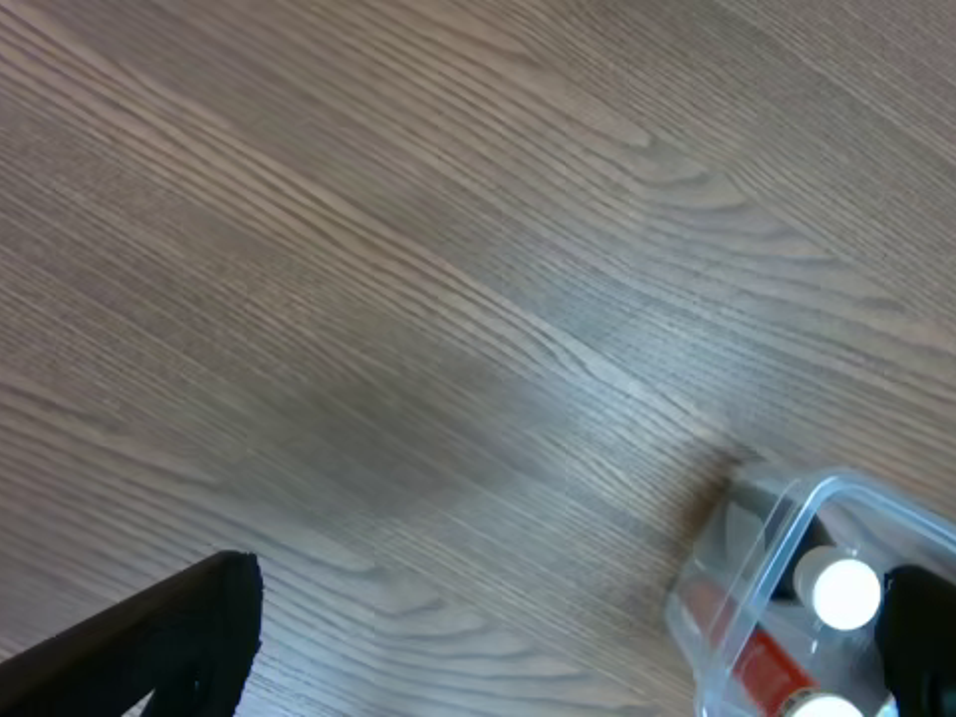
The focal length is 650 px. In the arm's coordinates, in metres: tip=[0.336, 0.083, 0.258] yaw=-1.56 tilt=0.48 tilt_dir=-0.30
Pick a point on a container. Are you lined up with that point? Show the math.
Container: pixel (781, 578)
Going straight down, the gripper lands at: (490, 418)
Offset right in the picture ≈ 0.124 m
Offset up in the picture ≈ -0.061 m
Picture right, in the arm's axes = (cos(yaw), sin(yaw)) = (cos(-1.56), sin(-1.56)) = (0.011, -1.000)
Picture up, in the arm's axes = (-sin(yaw), cos(yaw)) = (1.000, 0.011)
Move = offset right × picture right + offset up × picture up = 0.124 × (0.011, -1.000) + (-0.061) × (1.000, 0.011) = (-0.060, -0.125) m
New position = tip + move = (0.336, 0.083) + (-0.060, -0.125) = (0.276, -0.042) m
Length of the move = √((-0.060)² + (-0.125)²) = 0.139 m
Lined up (within 0.02 m)? 0.139 ≥ 0.02, so no
